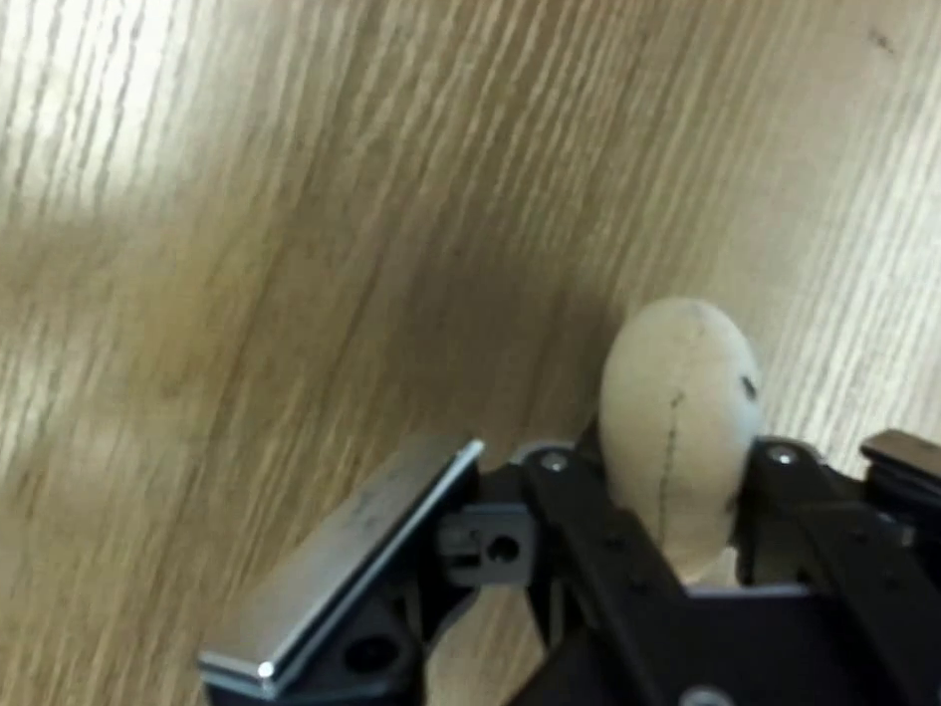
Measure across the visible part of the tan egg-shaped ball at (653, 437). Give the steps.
Physical size ≈ 2.8 cm
Edge pixels: (598, 431), (751, 448)
Size in the image = √((751 - 598)² + (448 - 431)²) = 154 px
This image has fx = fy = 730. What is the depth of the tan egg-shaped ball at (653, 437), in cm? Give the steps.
Distance from the camera = focal length × physical size / size in the image = 730 × 2.8 / 154 = 13.3 cm
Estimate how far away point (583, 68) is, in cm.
16.2
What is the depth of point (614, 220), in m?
0.172
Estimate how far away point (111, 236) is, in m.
0.147
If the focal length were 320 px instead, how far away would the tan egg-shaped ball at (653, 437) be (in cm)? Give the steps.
Distance from the camera = focal length × physical size / size in the image = 320 × 2.8 / 154 = 5.8 cm
